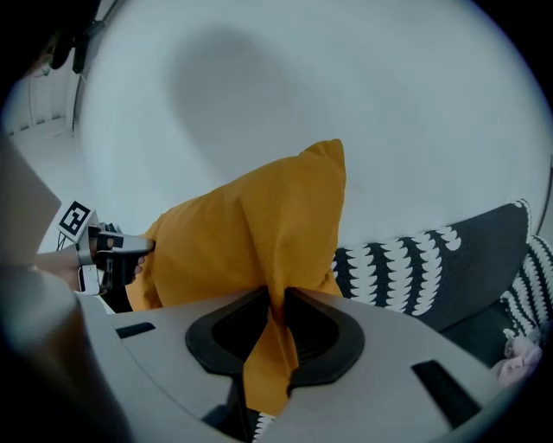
<question>Depth of the surface at column 194, row 196 from the viewer, in centimeters? Round it. Return JSON.</question>
<answer>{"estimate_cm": 28}</answer>
<question>From the camera's point of view, which is nearer: the surface at column 198, row 189 or the surface at column 223, row 112? Return JSON.</question>
<answer>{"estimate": "surface at column 223, row 112"}</answer>
<question>I'd like the distance from the camera to the surface at column 279, row 122. Use centimeters. Round it. Return JSON.</question>
<answer>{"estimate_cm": 18}</answer>
<question>Give me the depth of the surface at column 292, row 118. Use centimeters. Round it. Return JSON.</question>
<answer>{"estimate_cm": 17}</answer>
<question>The surface at column 292, row 118 from the surface at column 198, row 189, distance, in centimeters? Round it. Return JSON.</question>
<answer>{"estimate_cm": 24}</answer>
<question>How far does the camera sit from the surface at column 392, row 156, in centimeters? Round it. Return JSON.</question>
<answer>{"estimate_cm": 15}</answer>
<question>What depth would a depth sensor at the camera report for the surface at column 296, row 114, in centimeters? Round it. Return JSON.</question>
<answer>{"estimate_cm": 17}</answer>
